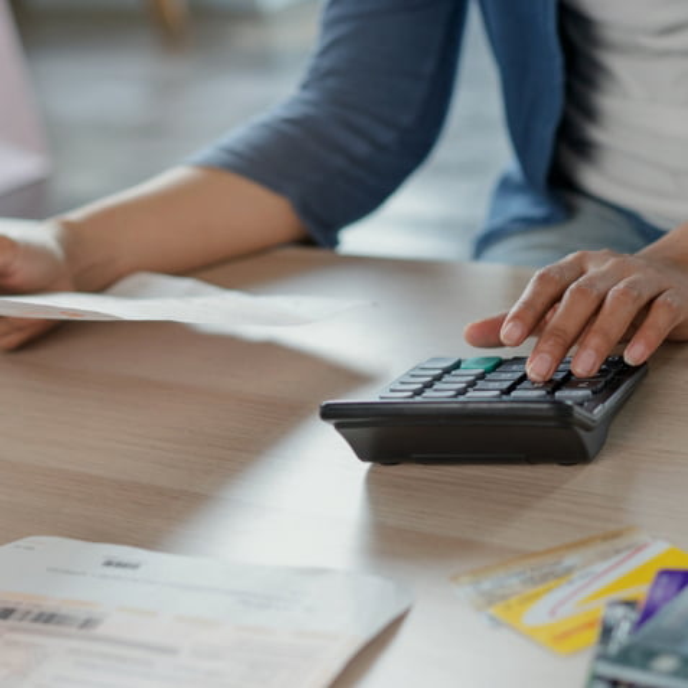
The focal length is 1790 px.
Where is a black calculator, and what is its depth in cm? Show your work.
Position in the image: (485, 411)
Endpoints: (326, 420), (632, 391)
Size in pixels = √((632 - 326)² + (420 - 391)²) = 307 px
Actual size ≈ 15.2 cm
Distance from the camera = focal length × actual size / size in pixels = 1790 × 15.2 / 307 = 88.6 cm
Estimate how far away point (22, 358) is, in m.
1.128
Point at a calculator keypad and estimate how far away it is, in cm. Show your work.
Position in the image: (498, 382)
Endpoints: (380, 394), (616, 377)
Size in pixels = √((616 - 380)² + (394 - 377)²) = 237 px
Actual size ≈ 12.2 cm
Distance from the camera = focal length × actual size / size in pixels = 1790 × 12.2 / 237 = 92.1 cm
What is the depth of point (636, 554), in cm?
81.2
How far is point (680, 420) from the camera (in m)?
0.928
